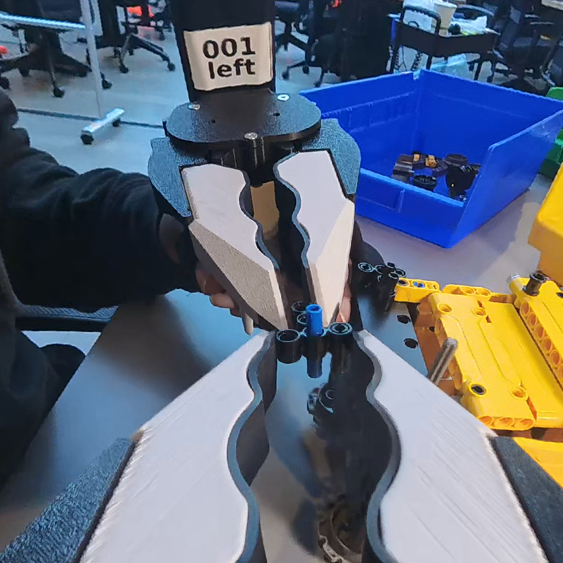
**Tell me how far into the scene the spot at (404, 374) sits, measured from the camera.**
4 inches

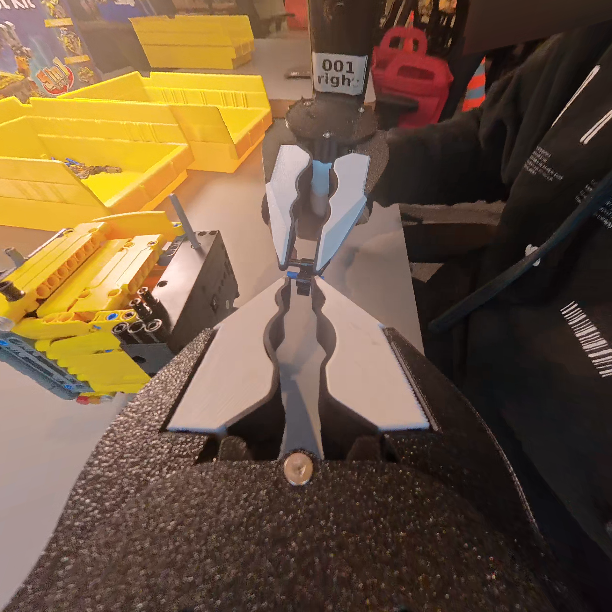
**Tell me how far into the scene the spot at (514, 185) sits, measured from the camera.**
9 inches

